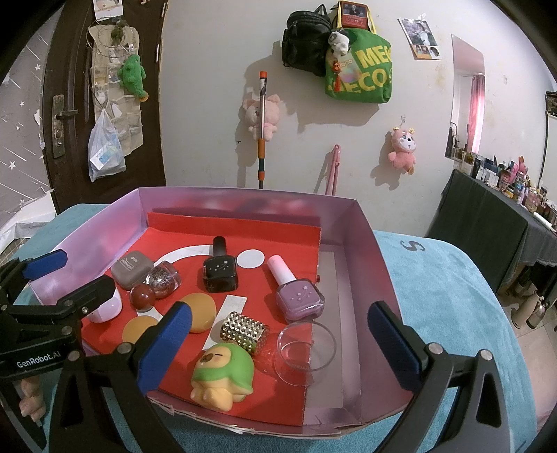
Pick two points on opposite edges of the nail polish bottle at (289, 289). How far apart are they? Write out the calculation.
Actual size: about 3.2 cm
Edges: (276, 297), (307, 279)
Size in the image = sqrt((307 - 276)^2 + (297 - 279)^2) = 36 px
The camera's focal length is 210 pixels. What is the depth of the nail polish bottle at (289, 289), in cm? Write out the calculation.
Depth = focal length * actual size / size in the image = 210 * 3.2 / 36 = 18.7 cm
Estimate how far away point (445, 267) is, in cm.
23.9
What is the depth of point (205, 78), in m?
0.874
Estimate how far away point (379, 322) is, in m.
0.092
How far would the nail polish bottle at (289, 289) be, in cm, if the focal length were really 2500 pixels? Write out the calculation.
Depth = focal length * actual size / size in the image = 2500 * 3.2 / 36 = 222.2 cm
